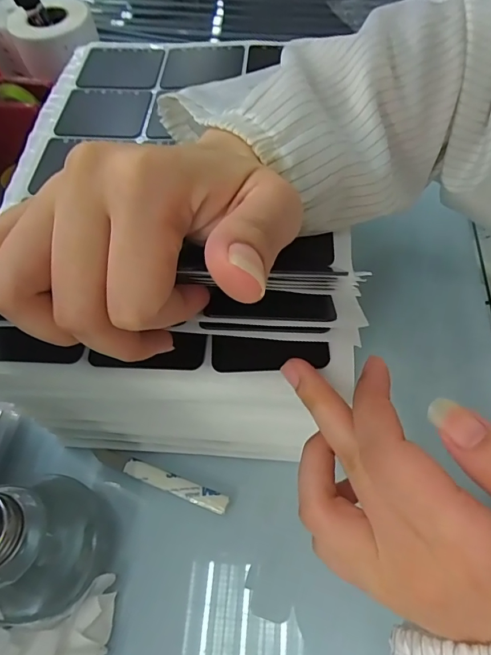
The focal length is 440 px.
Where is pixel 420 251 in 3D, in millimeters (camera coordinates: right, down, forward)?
(160, -68, 401)

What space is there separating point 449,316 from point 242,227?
0.351m

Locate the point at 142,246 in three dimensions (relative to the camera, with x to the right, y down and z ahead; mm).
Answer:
(-32, -25, 139)

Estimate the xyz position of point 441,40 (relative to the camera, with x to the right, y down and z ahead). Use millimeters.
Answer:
(108, -157, 247)

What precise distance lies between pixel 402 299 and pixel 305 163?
0.277 m

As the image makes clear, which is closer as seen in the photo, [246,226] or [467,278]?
[246,226]

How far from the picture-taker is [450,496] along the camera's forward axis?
0.140 m

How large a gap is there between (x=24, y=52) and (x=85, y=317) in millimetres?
466

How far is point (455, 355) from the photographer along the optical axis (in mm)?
423

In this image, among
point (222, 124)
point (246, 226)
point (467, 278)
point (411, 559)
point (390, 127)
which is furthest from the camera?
point (467, 278)

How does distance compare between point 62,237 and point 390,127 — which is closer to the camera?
point 62,237

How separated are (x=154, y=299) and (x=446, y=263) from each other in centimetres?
33.4

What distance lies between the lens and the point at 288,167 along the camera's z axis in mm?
187

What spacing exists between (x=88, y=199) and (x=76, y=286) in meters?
0.028

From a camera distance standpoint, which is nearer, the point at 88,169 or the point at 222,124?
the point at 88,169

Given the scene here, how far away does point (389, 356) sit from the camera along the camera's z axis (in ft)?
1.479

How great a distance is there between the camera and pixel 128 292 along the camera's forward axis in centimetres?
14.2

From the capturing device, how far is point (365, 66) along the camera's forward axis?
222 mm

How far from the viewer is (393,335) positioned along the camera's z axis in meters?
0.445

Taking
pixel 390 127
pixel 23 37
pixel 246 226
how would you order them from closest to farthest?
pixel 246 226 → pixel 390 127 → pixel 23 37

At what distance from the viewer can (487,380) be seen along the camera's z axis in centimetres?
41.3

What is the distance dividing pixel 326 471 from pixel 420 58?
0.730ft

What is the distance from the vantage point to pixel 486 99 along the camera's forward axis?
26.0cm
